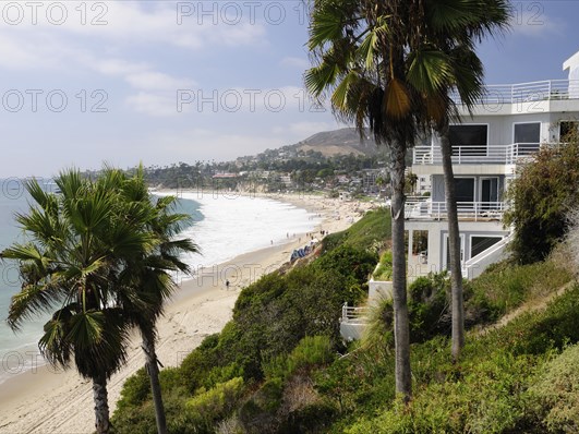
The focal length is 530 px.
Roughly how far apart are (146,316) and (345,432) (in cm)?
363

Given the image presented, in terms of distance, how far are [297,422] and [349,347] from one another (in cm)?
576

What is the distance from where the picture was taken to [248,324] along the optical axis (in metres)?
17.5

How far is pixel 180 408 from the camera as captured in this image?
40.1ft

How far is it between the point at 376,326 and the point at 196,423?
5.06 meters

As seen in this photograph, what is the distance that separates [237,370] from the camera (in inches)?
588

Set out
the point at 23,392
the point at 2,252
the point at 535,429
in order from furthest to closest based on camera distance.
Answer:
the point at 23,392 > the point at 2,252 > the point at 535,429

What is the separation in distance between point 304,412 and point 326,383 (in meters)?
1.00

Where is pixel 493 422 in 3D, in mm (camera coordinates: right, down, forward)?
(2196, 2215, 5717)

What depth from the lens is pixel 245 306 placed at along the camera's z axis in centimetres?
1959

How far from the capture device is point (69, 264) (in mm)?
8141

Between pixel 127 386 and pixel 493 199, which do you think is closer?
pixel 127 386

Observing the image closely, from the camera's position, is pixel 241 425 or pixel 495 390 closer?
pixel 495 390

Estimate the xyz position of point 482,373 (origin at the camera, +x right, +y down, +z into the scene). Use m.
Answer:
(2.57, 2.09, 7.07)

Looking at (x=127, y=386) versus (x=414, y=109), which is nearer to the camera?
(x=414, y=109)

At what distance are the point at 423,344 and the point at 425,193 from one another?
26.1 meters

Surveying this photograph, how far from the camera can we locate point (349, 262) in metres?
22.2

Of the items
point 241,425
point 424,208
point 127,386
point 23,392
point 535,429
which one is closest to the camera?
point 535,429

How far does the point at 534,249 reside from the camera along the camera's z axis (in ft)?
52.5

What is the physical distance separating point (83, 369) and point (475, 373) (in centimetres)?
564

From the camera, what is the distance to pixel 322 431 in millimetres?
8780

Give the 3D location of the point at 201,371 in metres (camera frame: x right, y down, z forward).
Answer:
(-2.73, 4.77, 16.30)

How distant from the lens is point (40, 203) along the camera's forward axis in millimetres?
8540
